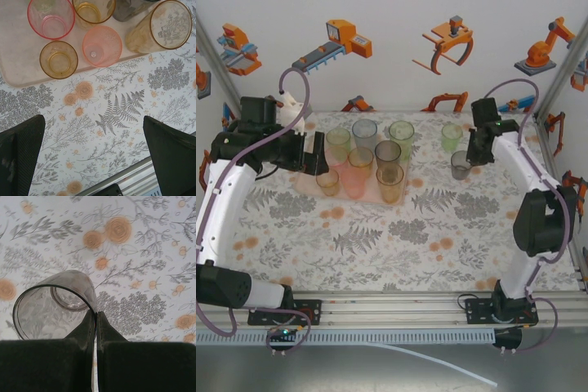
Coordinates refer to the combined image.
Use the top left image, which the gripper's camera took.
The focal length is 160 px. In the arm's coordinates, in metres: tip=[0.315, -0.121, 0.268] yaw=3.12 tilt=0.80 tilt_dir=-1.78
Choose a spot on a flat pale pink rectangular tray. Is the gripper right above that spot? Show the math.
Flat pale pink rectangular tray: pixel (7, 61)
Spot straight below the gripper: (75, 96)
Error right in the image ~ -0.155 m
Error up in the image ~ 0.084 m
Image right, in the arm's axes = (cos(yaw), sin(yaw)) = (cos(3.12), sin(3.12)) = (-1.000, 0.022)
Image up, in the arm's axes = (-sin(yaw), cos(yaw)) = (-0.022, -1.000)
Move = error right * image right + error up * image up = -0.155 * (-1.000, 0.022) + 0.084 * (-0.022, -1.000) = (0.153, -0.087) m
Target = tip + move = (0.315, -0.121) + (0.153, -0.087) = (0.468, -0.208) m
Distance to move = sqrt(0.153**2 + (-0.087)**2) = 0.176 m
Lined up (within 0.02 m)? 0.176 >= 0.02, so no
